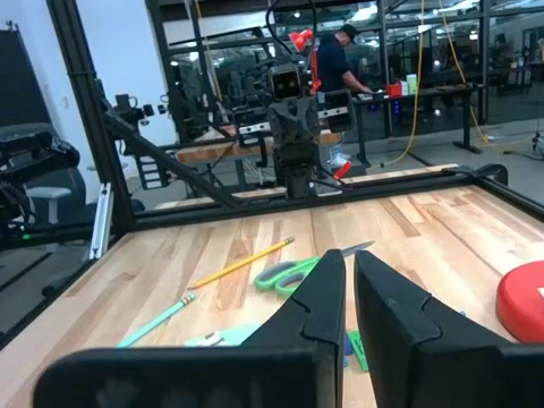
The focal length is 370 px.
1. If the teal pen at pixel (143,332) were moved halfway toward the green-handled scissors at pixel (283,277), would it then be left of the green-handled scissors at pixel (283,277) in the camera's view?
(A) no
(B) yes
(B)
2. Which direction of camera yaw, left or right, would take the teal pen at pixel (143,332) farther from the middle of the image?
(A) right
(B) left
(A)
